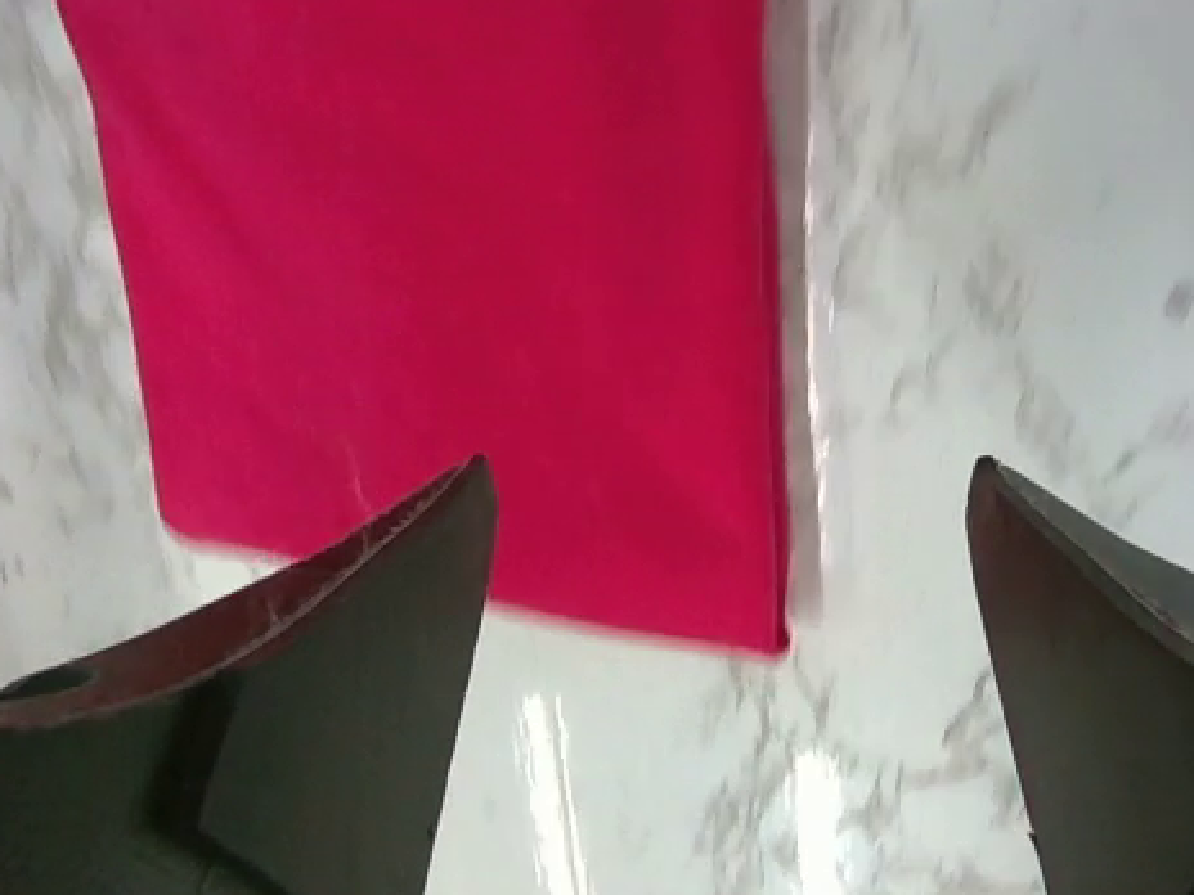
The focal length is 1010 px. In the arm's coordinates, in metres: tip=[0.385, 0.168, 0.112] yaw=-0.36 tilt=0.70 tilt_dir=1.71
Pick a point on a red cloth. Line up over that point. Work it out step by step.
Red cloth: pixel (418, 19)
Where the gripper would land: (888, 337)
Error right in the picture ≈ -0.111 m
Error up in the picture ≈ 0.073 m
Picture right, in the arm's axes = (cos(yaw), sin(yaw)) = (cos(-0.36), sin(-0.36)) = (0.936, -0.352)
Picture up, in the arm's axes = (-sin(yaw), cos(yaw)) = (0.352, 0.936)
Move = error right · picture right + error up · picture up = -0.111 · (0.936, -0.352) + 0.073 · (0.352, 0.936) = (-0.078, 0.107) m
Goal = tip + move = (0.385, 0.168) + (-0.078, 0.107) = (0.307, 0.275) m
Length of the move = √((-0.078)² + 0.107²) = 0.132 m
Lined up to begin with (within 0.02 m)? 0.132 ≥ 0.02, so no
